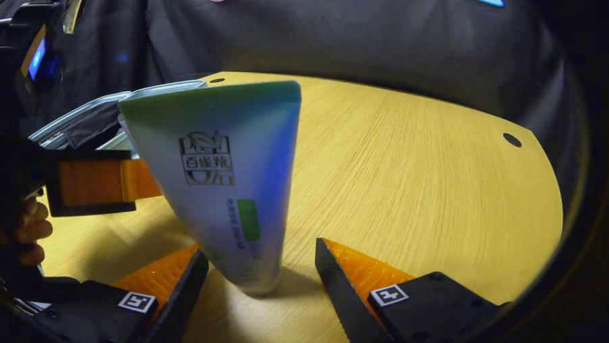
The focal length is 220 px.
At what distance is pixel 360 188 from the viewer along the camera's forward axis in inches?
9.27

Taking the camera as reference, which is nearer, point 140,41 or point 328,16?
point 328,16

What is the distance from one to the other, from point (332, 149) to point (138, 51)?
1148 mm

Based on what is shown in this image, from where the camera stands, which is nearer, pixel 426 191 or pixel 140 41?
pixel 426 191

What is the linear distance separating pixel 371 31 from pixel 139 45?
3.559ft

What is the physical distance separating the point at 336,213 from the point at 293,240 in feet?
0.168

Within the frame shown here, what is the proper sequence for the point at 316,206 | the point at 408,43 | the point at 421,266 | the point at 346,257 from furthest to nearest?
the point at 408,43, the point at 316,206, the point at 421,266, the point at 346,257

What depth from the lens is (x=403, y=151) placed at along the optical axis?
0.294 metres

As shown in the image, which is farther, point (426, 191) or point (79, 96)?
point (79, 96)

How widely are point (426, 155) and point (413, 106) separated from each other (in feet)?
0.738

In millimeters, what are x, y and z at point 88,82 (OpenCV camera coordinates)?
(-1113, -520, 625)

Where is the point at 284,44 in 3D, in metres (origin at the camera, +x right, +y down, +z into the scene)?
(-0.045, -0.453, 0.584)

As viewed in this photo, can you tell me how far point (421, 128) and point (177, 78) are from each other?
107.1cm

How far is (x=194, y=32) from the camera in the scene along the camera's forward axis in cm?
63.9

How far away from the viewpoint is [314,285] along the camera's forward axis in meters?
0.147

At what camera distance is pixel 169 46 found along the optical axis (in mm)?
728

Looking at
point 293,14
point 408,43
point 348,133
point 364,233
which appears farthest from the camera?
point 293,14

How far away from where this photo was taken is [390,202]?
0.216 m

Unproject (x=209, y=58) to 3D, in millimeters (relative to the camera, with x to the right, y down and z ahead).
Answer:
(-368, -521, 716)

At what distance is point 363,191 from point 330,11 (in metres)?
0.568

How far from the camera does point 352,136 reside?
0.333 m

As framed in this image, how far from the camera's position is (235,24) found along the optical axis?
0.577 m

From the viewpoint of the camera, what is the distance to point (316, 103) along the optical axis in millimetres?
450
